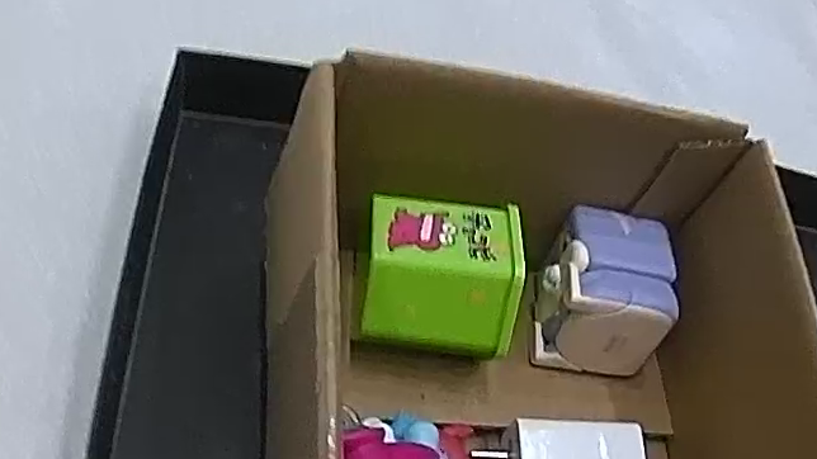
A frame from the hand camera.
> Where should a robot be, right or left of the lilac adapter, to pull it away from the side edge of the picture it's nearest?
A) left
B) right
A
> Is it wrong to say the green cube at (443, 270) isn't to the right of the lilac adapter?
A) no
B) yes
A
